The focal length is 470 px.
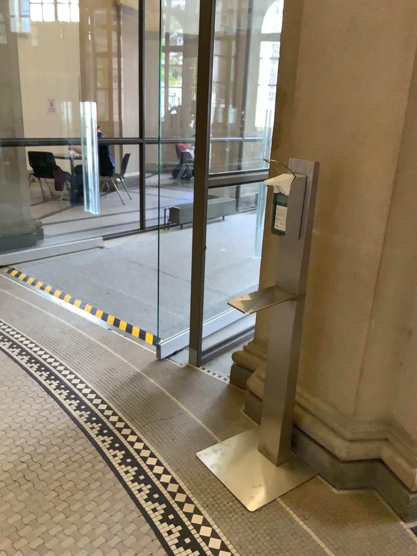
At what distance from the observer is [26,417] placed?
7.75 feet

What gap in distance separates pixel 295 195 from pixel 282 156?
0.61 m

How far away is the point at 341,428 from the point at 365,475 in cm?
23

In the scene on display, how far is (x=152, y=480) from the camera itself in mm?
1989

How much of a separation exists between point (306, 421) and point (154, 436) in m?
0.73

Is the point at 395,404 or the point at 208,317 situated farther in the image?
the point at 208,317

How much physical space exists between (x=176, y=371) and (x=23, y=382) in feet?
2.87

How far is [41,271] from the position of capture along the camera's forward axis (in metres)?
4.40

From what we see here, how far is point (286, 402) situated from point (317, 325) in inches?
14.3

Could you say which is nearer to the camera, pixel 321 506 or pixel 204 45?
pixel 321 506

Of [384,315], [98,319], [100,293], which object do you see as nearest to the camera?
[384,315]

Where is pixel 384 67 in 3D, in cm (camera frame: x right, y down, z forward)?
(60, -72, 161)

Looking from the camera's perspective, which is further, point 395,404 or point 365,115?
point 395,404

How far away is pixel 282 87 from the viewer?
7.20 ft

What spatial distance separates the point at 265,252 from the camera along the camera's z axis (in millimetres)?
2125

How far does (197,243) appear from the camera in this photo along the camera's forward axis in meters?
2.64

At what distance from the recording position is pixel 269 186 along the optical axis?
1.76 metres

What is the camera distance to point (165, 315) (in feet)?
11.9

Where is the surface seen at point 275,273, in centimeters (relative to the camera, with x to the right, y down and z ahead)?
(27, -1, 192)

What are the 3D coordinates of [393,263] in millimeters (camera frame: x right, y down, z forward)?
(696, -51, 1763)

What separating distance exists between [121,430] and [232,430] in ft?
1.80

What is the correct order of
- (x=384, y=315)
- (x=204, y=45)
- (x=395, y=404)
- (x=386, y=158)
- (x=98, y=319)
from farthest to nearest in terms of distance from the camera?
(x=98, y=319) > (x=204, y=45) > (x=395, y=404) > (x=384, y=315) > (x=386, y=158)

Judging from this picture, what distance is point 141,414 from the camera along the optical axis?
2414 millimetres
